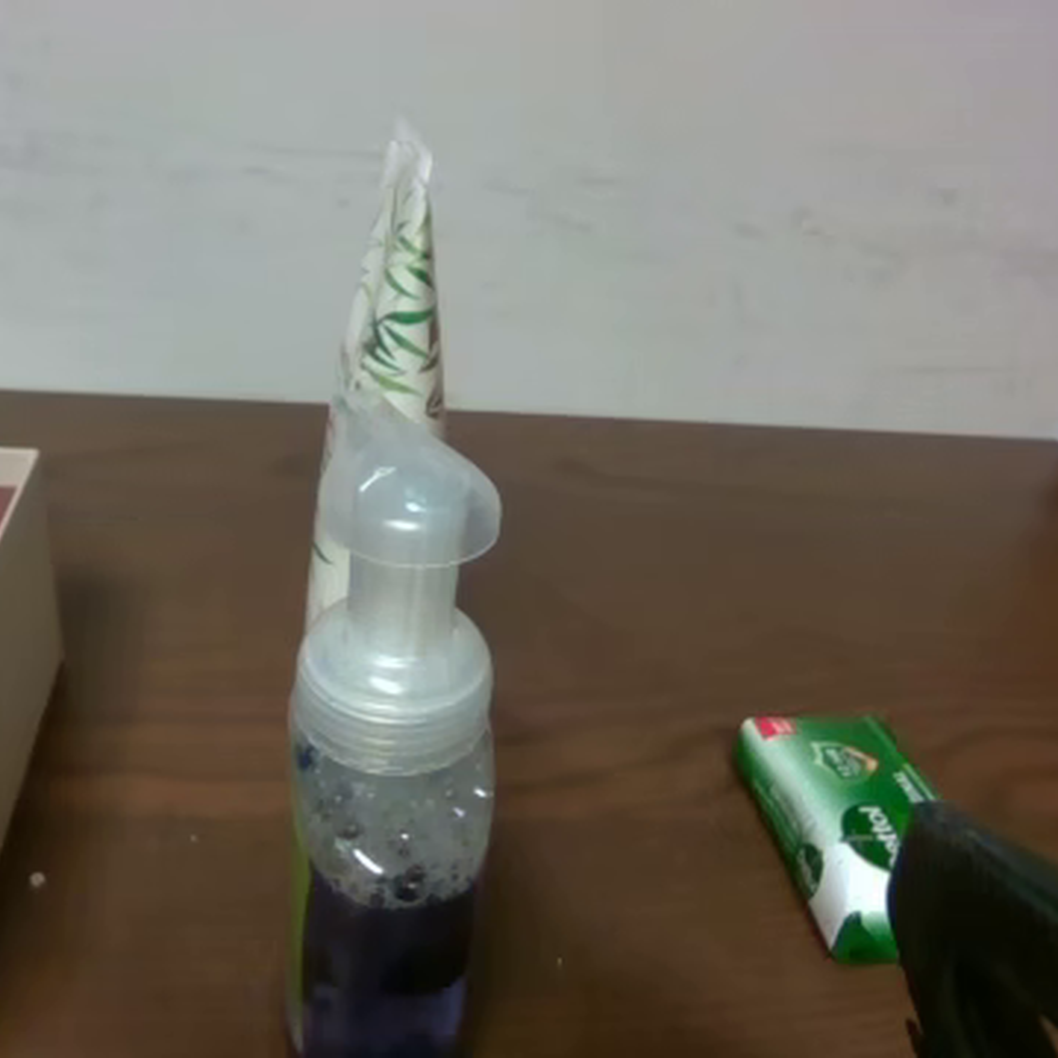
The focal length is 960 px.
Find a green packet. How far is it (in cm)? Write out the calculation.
Location: (833, 783)
Opposite edges: (785, 857), (927, 786)
Size in pixels = sqrt((927 - 785)^2 + (857 - 786)^2) = 159 px
Physical size: about 5.4 cm
Distance from the camera = focal length * physical size / size in pixels = 960 * 5.4 / 159 = 32.6 cm
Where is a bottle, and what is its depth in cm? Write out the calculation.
Location: (389, 703)
Opposite edges: (291, 728), (488, 734)
Size in pixels = sqrt((488 - 291)^2 + (734 - 728)^2) = 197 px
Physical size: about 4.1 cm
Distance from the camera = focal length * physical size / size in pixels = 960 * 4.1 / 197 = 20.0 cm
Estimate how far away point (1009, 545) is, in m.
0.534
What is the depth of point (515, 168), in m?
0.545
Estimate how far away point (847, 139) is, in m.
0.549
